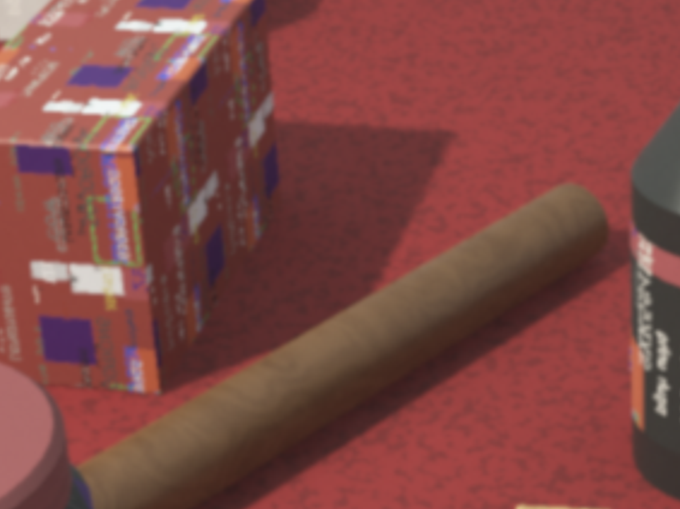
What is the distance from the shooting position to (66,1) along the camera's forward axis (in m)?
0.77

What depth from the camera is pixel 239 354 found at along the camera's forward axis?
28.44 inches

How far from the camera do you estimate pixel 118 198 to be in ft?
2.22

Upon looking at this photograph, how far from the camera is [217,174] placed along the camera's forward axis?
0.74 metres

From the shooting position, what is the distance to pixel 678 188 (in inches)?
23.61

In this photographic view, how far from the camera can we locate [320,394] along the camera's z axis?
0.67m
